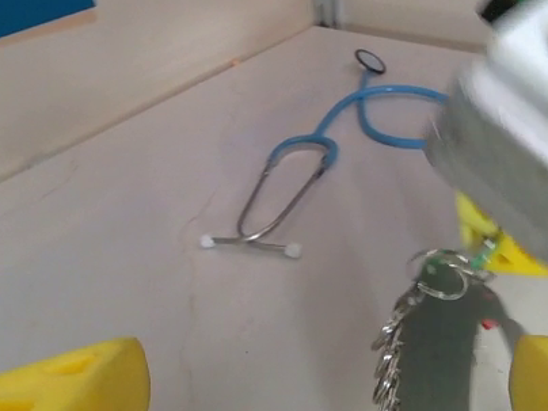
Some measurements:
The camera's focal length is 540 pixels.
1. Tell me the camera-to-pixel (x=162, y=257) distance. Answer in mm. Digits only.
443
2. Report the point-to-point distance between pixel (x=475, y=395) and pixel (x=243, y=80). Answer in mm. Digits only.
520
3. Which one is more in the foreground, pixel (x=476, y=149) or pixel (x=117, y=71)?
pixel (x=476, y=149)
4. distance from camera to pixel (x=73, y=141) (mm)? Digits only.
667
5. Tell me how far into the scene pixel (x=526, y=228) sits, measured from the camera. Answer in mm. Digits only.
105
